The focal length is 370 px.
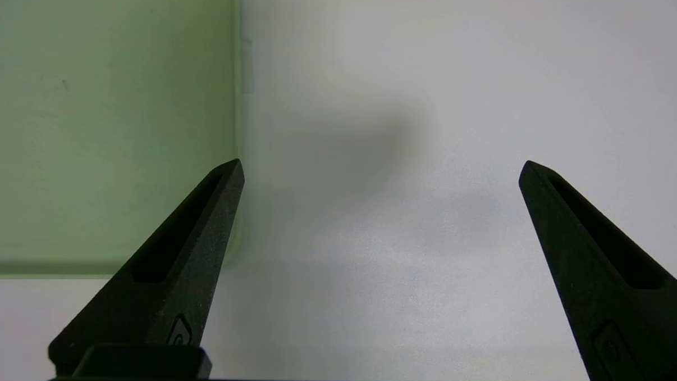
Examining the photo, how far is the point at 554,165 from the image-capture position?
21.9 centimetres

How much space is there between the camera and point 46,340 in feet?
0.77

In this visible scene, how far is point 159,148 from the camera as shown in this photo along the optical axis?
0.22 meters

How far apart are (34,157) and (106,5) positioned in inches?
4.01

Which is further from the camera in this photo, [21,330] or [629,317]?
[21,330]

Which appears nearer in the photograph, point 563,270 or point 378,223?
point 563,270

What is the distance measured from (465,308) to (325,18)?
0.650 feet

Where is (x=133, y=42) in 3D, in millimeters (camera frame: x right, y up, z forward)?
(-123, 89, 220)

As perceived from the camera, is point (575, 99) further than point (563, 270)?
Yes

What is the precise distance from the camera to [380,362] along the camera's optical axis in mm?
230

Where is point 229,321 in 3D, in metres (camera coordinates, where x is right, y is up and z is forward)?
(-0.069, -0.082, 0.231)

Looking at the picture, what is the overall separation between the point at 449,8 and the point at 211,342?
253 millimetres

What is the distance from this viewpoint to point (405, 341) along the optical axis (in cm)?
22.8

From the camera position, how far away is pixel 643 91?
0.21 meters

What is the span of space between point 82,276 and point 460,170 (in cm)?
24.3

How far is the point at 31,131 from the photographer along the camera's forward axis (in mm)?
225

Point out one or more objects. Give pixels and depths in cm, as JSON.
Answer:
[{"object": "green tray", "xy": [98, 125], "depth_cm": 22.4}]

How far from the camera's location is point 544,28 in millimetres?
215
